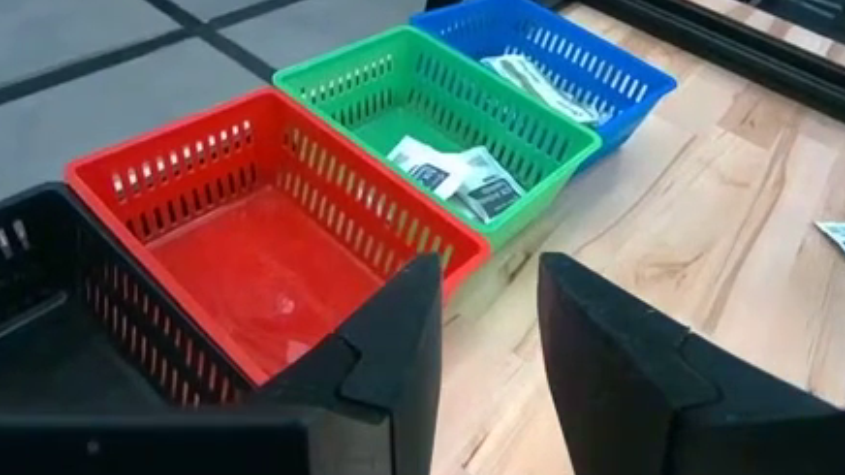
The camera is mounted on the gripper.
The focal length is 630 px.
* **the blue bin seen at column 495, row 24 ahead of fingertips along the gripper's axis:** 39.9 centimetres
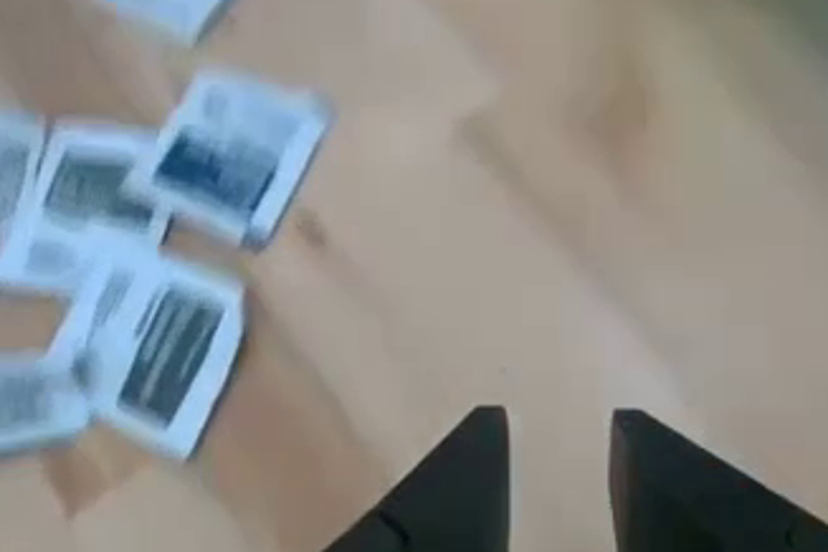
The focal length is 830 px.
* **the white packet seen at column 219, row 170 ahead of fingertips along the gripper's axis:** 15.8 centimetres
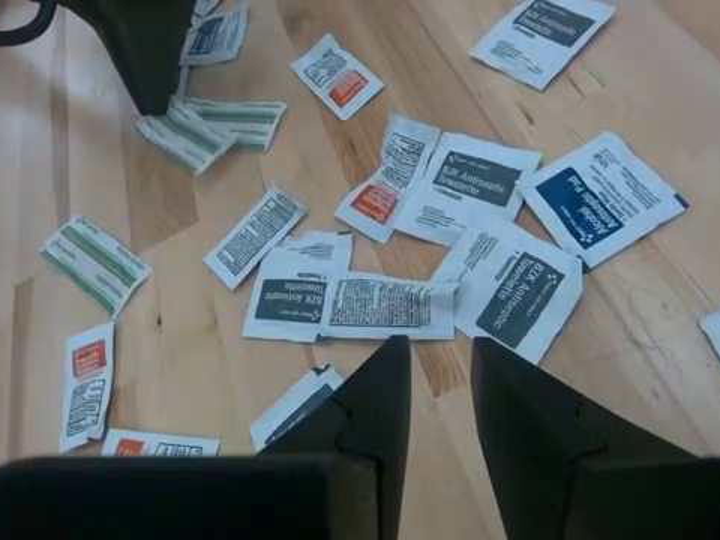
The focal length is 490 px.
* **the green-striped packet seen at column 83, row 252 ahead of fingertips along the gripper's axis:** 18.4 centimetres
